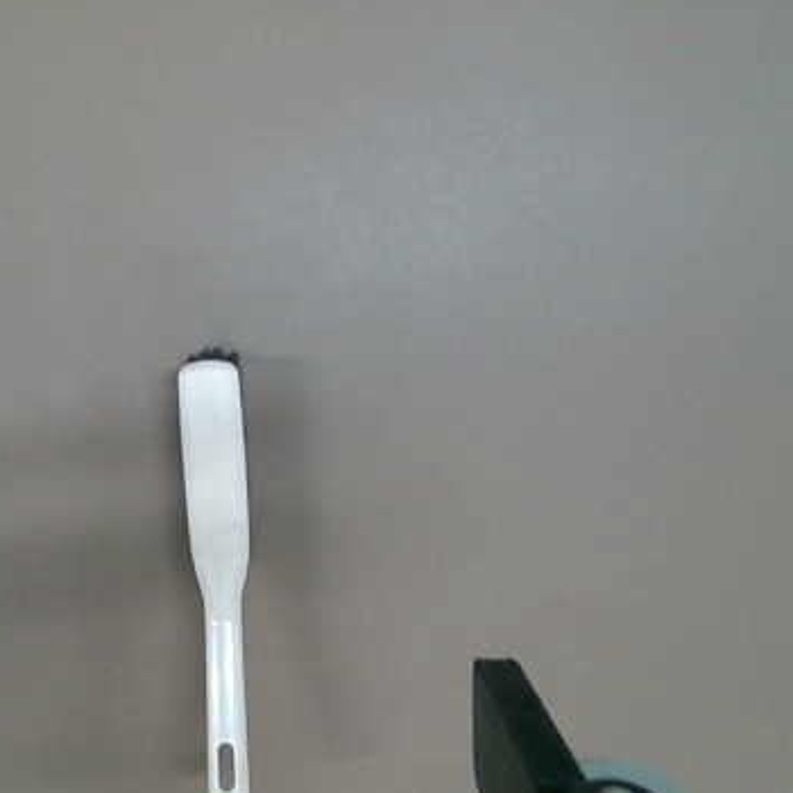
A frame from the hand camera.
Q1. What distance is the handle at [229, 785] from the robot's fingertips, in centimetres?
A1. 44.7 centimetres.

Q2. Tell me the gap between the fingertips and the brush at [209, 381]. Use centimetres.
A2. 38.8 centimetres.

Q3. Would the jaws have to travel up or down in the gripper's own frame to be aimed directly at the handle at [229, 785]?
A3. Down.

